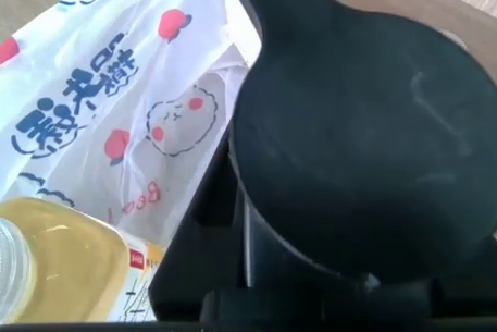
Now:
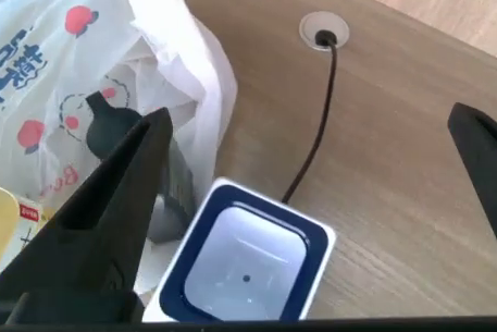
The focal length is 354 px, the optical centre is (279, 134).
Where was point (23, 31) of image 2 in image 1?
[121, 34]
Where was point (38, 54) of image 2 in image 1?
[130, 60]
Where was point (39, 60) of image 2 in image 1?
[131, 66]
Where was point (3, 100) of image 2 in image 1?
[95, 108]
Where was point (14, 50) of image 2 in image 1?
[111, 55]
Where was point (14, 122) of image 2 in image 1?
[103, 131]
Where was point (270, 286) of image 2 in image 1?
out of view
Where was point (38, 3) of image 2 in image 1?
[138, 6]
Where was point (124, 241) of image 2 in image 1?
on the gripper
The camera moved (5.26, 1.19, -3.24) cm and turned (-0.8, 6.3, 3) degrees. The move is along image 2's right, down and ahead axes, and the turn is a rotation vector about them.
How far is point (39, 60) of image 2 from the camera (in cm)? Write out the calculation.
Same point in image 1: (131, 66)
Lens distortion: small
With the camera's turn undone = (131, 66) rotated by (0.8, -6.3, -3) degrees = (79, 66)
Disparity in x = 79 - 39 = 40 px
Pixels from centre = 79 - 279 = -200 px
Depth = (focal length * move right - pixels from centre * move ahead) / disparity = (354 * 5.26 - (-200) * (-3.24)) / 40 = (1862.04 - 648) / 40 = 1214.04 / 40 = 30.4 cm
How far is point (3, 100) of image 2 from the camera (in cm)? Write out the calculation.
Same point in image 1: (95, 108)
Lens distortion: small
With the camera's turn undone = (95, 108) rotated by (0.8, -6.3, -3) degrees = (41, 112)
Disparity in x = 41 - 3 = 38 px
Pixels from centre = 41 - 279 = -238 px
Depth = (focal length * move right - pixels from centre * move ahead) / disparity = (354 * 5.26 - (-238) * (-3.24)) / 38 = (1862.04 - 771.12) / 38 = 1090.92 / 38 = 28.7 cm
